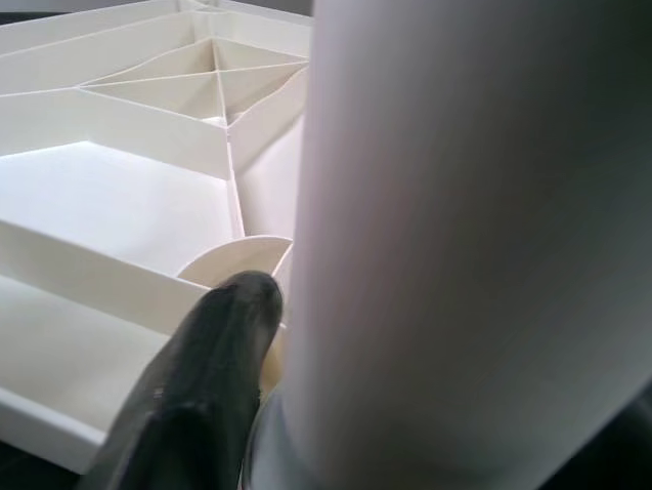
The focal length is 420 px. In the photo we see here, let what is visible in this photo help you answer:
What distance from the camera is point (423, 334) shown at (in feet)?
0.172

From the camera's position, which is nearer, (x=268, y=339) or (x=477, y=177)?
(x=477, y=177)

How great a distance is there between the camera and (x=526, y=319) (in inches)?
2.07

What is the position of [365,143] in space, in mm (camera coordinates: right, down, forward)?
(7, -18, 73)

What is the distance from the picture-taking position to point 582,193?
42 millimetres

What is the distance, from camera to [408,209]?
0.053 metres

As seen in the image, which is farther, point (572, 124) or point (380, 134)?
point (380, 134)

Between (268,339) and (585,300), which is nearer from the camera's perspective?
(585,300)

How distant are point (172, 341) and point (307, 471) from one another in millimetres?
30

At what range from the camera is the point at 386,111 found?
6.1cm

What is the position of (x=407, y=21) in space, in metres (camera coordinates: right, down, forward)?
(0.016, -0.044, 0.080)

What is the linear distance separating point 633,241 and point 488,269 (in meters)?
0.016

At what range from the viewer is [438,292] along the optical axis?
5.0 centimetres

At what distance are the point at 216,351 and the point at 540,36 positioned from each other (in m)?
0.058

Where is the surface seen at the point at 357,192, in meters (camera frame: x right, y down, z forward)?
(0.005, -0.009, 0.071)

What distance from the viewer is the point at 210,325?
0.068m

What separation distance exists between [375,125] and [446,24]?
0.022 m

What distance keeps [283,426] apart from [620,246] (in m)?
0.056

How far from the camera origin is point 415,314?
0.173ft

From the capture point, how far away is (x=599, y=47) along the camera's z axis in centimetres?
3.8
